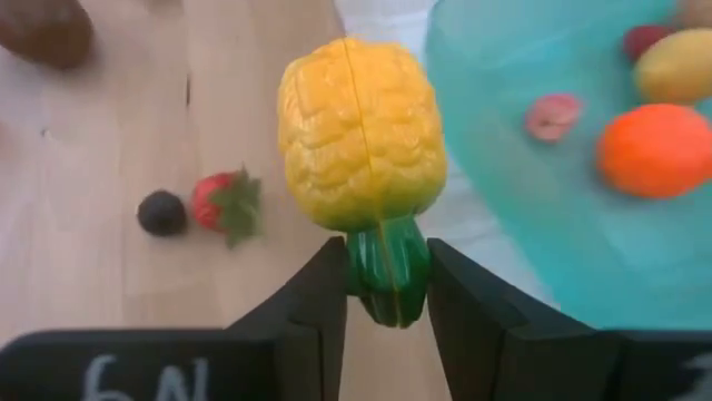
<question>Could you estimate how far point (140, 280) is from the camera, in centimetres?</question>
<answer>Maybe 18.7cm.</answer>
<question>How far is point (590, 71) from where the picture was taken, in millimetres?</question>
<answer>239mm from the camera.</answer>
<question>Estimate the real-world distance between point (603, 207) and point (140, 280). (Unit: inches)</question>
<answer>Looks like 10.2in.</answer>
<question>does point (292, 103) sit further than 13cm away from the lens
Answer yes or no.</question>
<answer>No.</answer>
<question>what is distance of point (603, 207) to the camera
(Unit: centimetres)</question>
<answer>I'd estimate 20.5cm.</answer>
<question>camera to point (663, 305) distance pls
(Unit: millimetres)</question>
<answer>It's roughly 184mm from the lens.</answer>
